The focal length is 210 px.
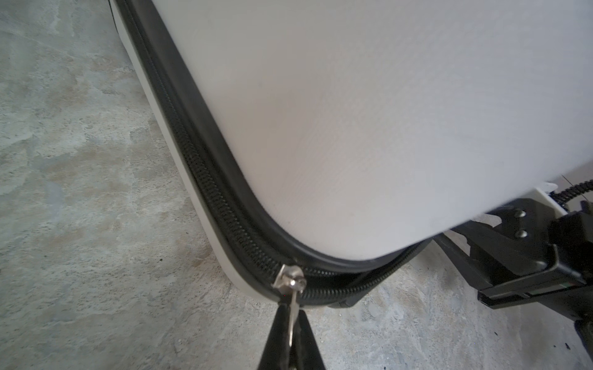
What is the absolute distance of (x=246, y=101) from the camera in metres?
0.072

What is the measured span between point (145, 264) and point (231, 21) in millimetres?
165

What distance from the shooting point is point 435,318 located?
228 millimetres

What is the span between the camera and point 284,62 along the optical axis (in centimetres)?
6.0

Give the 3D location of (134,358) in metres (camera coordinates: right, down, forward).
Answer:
(-0.098, 0.098, 0.134)

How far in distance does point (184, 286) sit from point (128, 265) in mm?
43

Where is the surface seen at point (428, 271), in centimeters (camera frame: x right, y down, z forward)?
(17.7, 8.9, 25.9)

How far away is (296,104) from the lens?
0.198 feet

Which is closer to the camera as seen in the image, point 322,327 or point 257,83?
point 257,83

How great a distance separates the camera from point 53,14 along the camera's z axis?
0.257 m

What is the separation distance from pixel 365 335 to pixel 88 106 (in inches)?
13.50

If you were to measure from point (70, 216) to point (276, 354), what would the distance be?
0.192 m

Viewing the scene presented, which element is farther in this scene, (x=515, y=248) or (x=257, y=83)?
(x=515, y=248)

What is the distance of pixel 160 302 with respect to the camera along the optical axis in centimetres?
15.2

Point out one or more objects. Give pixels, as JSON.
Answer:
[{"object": "black zipper band", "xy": [205, 179]}, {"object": "silver slider", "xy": [290, 280]}]

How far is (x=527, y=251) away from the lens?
16.4 centimetres

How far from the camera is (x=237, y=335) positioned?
6.21 inches
